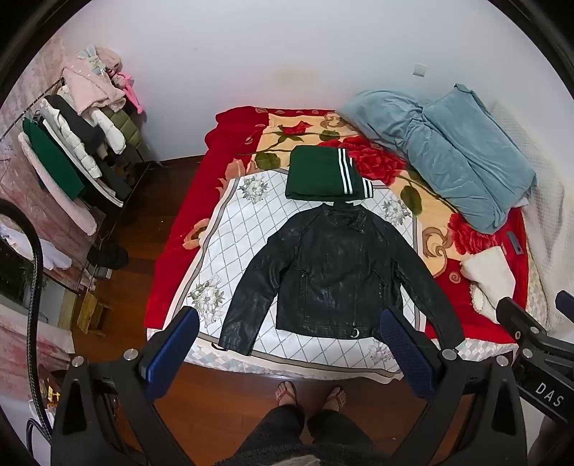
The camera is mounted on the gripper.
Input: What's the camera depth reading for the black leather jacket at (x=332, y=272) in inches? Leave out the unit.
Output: 28.5
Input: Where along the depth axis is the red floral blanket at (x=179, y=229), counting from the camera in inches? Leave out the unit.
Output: 33.0
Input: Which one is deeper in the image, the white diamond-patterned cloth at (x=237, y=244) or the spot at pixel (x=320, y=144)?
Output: spot at pixel (x=320, y=144)
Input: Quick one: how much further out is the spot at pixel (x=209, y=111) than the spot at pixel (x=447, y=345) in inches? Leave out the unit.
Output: 31.5
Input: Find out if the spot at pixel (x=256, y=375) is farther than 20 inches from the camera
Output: Yes.
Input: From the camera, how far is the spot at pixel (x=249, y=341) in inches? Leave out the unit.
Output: 24.4
